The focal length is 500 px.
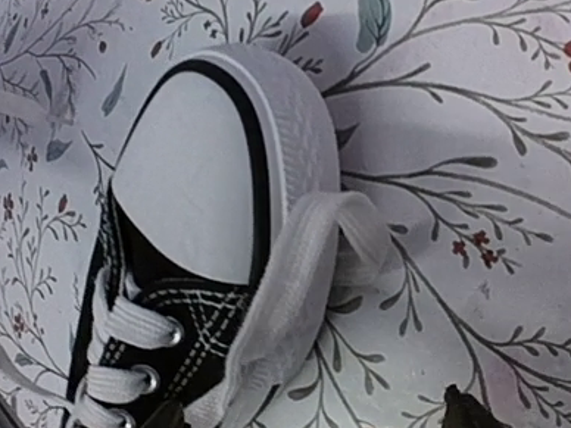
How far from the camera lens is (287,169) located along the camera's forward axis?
0.12 meters

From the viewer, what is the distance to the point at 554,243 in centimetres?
10.9

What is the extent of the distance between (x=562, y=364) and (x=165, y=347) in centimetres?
10.1

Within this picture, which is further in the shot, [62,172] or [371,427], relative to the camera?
[62,172]

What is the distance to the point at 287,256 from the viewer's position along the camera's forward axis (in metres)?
0.11

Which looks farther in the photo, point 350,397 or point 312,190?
point 350,397

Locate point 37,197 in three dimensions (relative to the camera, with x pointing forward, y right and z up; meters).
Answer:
(0.271, -0.145, 0.007)

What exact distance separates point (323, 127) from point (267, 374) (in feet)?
0.22

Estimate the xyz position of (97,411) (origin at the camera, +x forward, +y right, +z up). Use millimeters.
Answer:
(130, -54, -57)

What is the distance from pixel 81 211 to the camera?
0.24 m

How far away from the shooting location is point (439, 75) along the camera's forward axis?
130 millimetres

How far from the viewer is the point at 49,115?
0.27 metres

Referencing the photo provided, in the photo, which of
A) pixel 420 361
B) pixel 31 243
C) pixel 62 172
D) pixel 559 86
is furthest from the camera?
pixel 31 243

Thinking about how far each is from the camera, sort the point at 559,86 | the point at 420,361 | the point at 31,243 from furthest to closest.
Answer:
1. the point at 31,243
2. the point at 420,361
3. the point at 559,86

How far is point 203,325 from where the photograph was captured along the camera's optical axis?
0.410 feet

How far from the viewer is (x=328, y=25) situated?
0.15 meters

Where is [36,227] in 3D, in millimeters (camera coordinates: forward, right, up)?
(271, -146, -10)

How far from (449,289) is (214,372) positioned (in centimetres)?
6.5

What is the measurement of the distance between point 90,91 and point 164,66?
0.06 metres

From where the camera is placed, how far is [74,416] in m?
0.14

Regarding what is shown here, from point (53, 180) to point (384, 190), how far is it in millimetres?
198

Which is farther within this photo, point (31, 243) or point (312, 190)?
point (31, 243)

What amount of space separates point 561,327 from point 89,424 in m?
0.13
